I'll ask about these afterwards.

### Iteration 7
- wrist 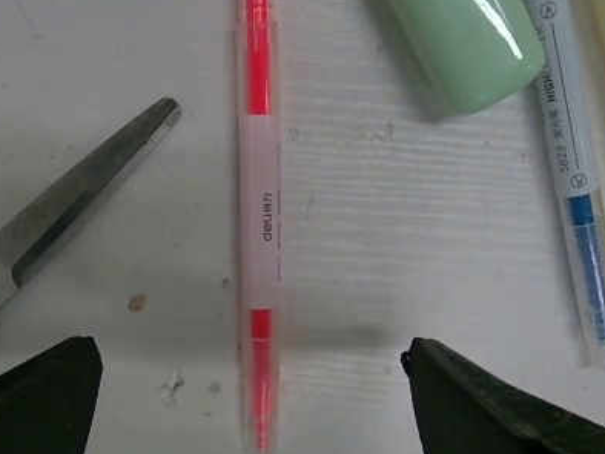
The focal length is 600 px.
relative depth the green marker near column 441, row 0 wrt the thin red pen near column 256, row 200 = -2.1 centimetres.
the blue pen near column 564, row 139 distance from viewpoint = 14.8 centimetres.
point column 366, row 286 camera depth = 16.1 centimetres.
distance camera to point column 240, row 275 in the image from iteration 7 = 15.8 centimetres.

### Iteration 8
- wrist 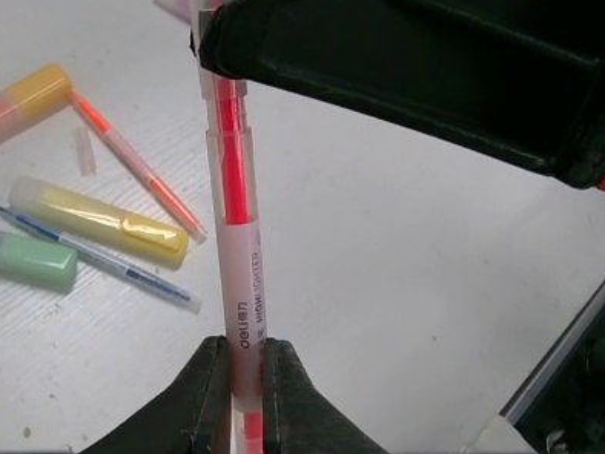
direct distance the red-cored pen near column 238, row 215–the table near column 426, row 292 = 35.7 centimetres.
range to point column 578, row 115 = 13.4 centimetres.
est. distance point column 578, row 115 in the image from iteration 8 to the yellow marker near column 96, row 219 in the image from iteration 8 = 32.1 centimetres.

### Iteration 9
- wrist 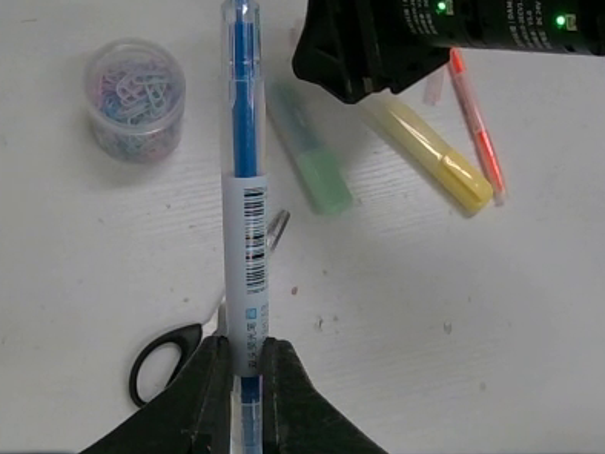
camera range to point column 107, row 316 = 36.2 centimetres.

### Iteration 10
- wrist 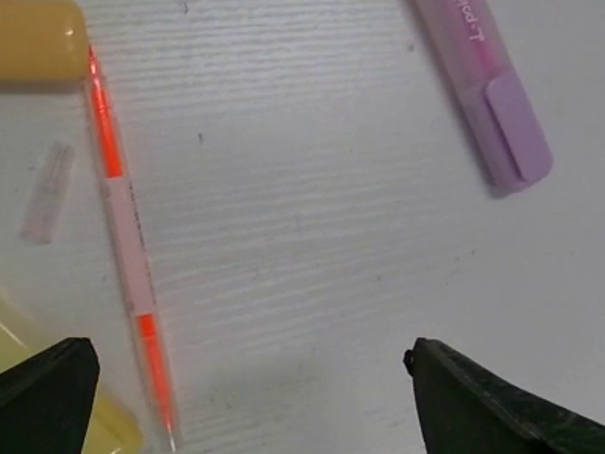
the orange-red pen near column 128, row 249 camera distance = 20.9 centimetres.
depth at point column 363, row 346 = 23.7 centimetres.
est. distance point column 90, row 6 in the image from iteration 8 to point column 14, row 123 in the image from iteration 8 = 12.5 centimetres.

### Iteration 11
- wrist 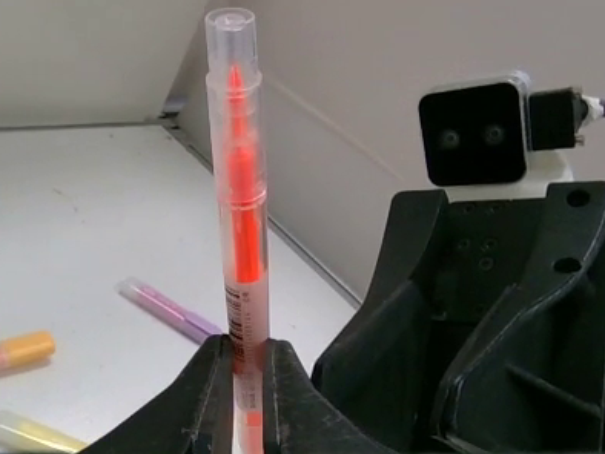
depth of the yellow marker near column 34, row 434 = 42.5 centimetres.

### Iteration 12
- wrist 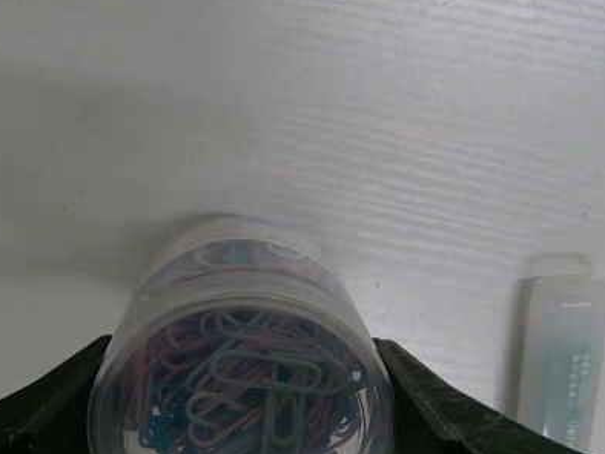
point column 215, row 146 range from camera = 16.4 centimetres.
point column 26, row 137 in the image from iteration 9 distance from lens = 38.2 centimetres.
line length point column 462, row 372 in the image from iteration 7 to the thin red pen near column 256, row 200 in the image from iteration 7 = 6.6 centimetres.
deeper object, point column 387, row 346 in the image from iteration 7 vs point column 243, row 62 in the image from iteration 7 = Point column 387, row 346 in the image from iteration 7.
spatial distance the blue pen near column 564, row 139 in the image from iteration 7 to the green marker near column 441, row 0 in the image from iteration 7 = 4.6 centimetres.
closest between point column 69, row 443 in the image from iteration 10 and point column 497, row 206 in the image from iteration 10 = Point column 69, row 443 in the image from iteration 10.
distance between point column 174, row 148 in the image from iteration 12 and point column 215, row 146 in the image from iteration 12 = 1.1 centimetres.
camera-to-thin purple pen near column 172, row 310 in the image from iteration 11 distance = 60.3 centimetres.
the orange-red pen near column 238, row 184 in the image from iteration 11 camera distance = 13.2 centimetres.
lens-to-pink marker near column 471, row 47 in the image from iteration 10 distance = 22.7 centimetres.
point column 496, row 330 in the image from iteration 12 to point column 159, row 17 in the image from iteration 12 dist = 13.2 centimetres.
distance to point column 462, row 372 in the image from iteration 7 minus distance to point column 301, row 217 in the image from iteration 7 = -4.0 centimetres.
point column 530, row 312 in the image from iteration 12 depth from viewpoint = 18.3 centimetres.
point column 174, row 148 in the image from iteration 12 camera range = 16.3 centimetres.
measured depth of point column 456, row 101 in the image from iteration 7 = 13.8 centimetres.
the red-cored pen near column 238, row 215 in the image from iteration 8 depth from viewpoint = 12.9 centimetres.
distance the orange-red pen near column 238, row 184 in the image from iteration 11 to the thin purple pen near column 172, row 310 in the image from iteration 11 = 49.5 centimetres.
